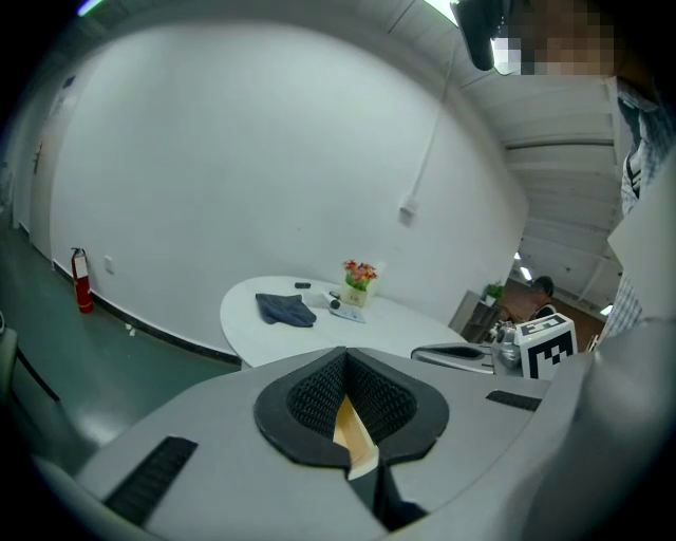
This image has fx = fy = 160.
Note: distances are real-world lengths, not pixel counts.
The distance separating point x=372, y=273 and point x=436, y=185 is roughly 0.76 meters.
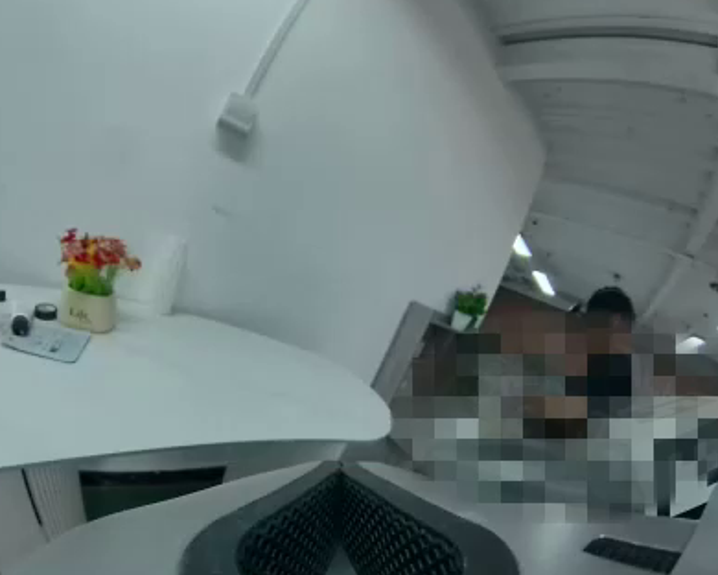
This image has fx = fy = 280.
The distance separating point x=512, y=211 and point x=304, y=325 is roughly 1.59 meters.
